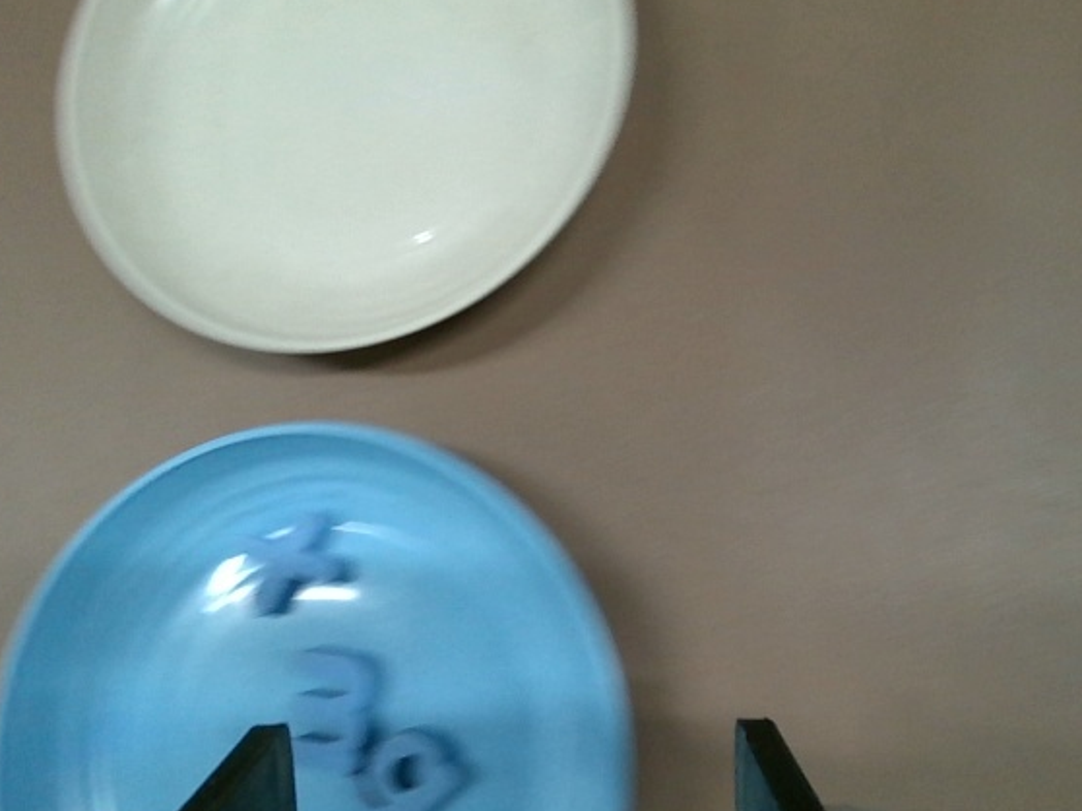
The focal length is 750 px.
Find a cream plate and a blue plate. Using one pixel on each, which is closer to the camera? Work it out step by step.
Cream plate: at (317, 169), depth ≈ 27.0 cm
Blue plate: at (334, 581), depth ≈ 23.9 cm
Depths: 23.9 < 27.0
Closer to the camera: blue plate
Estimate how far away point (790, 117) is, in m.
0.25
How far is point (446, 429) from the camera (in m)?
0.25
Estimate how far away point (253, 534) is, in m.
0.24
